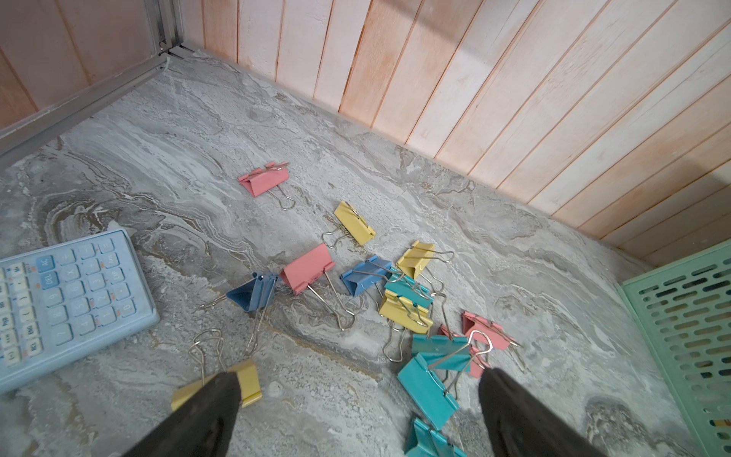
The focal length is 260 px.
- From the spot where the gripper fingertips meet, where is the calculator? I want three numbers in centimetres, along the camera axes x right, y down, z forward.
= (-18.8, -1.4, 7.3)
